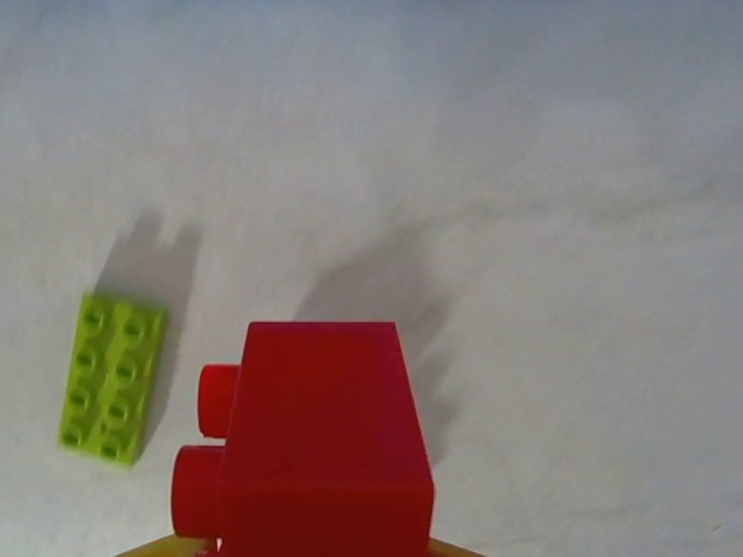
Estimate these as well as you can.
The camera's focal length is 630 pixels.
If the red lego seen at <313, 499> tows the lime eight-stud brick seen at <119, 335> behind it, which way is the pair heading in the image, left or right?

Right.

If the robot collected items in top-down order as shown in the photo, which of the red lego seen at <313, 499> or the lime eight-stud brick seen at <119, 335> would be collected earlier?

The lime eight-stud brick.

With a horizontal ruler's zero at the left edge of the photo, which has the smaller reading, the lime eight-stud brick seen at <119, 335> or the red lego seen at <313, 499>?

The lime eight-stud brick.

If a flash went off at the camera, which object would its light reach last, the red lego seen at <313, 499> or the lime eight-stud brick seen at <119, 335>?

The lime eight-stud brick.

